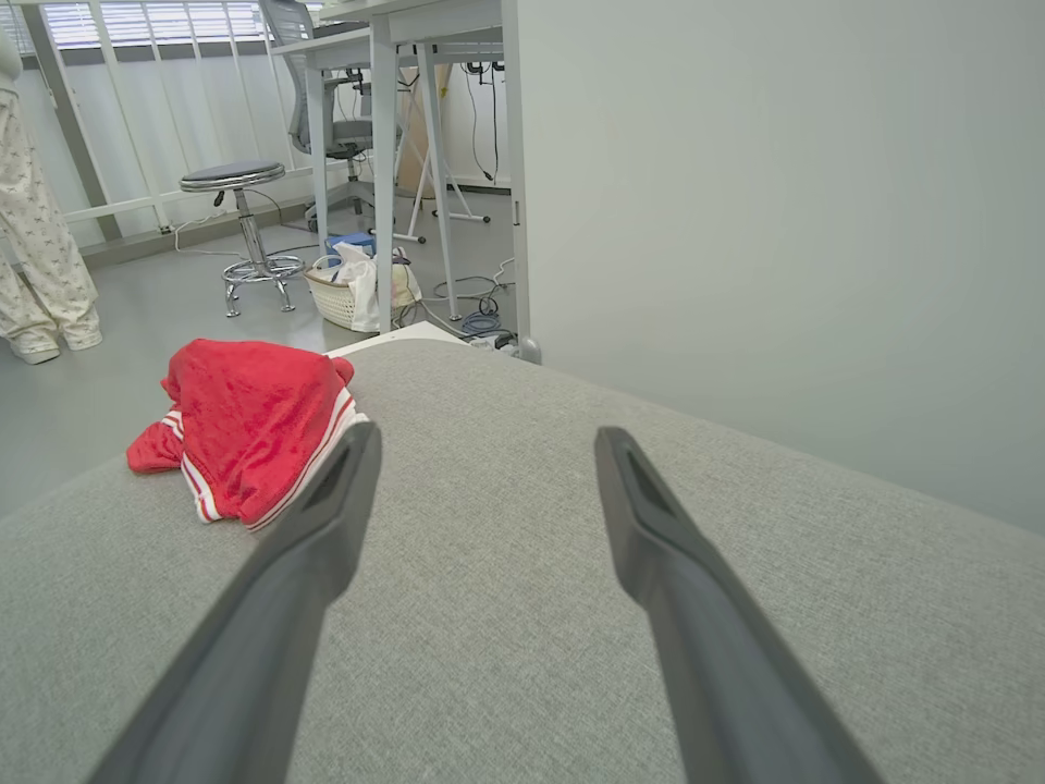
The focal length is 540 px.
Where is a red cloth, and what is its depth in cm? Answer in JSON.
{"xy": [257, 420], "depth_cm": 37.5}
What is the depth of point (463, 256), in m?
2.181
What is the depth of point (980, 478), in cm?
47.7
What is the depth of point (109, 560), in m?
0.355
